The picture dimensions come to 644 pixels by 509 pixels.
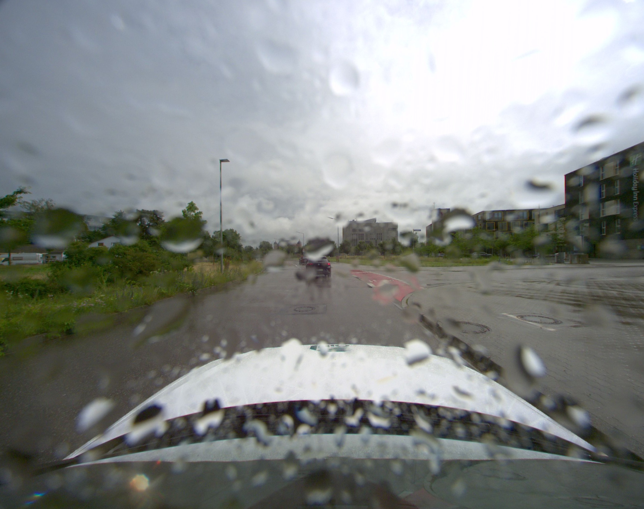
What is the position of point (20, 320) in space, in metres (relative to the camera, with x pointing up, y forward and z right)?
(-1.31, 4.71, -5.98)

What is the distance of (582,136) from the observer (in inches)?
75.3

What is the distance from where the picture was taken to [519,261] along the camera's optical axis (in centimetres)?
2790

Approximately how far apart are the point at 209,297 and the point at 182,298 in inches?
100

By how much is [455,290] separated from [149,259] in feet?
46.0

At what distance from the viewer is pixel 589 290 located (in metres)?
8.60

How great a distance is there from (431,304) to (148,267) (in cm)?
1235

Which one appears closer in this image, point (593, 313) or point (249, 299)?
point (593, 313)

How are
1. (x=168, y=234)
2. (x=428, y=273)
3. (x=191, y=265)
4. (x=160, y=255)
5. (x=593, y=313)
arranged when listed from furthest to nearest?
(x=168, y=234)
(x=428, y=273)
(x=191, y=265)
(x=160, y=255)
(x=593, y=313)

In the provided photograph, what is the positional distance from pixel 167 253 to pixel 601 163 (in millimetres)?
17395

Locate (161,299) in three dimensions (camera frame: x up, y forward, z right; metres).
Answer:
(-1.62, 8.49, -5.81)

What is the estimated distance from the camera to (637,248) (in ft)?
113

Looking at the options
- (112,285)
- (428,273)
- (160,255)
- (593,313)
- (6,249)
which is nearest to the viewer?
(593,313)

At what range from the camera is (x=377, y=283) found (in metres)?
12.4

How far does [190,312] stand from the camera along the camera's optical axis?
1011cm

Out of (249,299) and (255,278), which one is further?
(255,278)

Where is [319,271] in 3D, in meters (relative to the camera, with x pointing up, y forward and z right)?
(-1.19, 16.11, -0.48)

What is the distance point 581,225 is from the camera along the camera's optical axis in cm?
3758

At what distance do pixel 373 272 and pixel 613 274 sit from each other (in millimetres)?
15630

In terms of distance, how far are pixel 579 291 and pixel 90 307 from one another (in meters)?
14.9

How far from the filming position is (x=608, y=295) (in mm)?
7668

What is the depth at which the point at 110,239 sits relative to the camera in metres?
64.8

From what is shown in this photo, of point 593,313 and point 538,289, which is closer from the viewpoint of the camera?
point 593,313
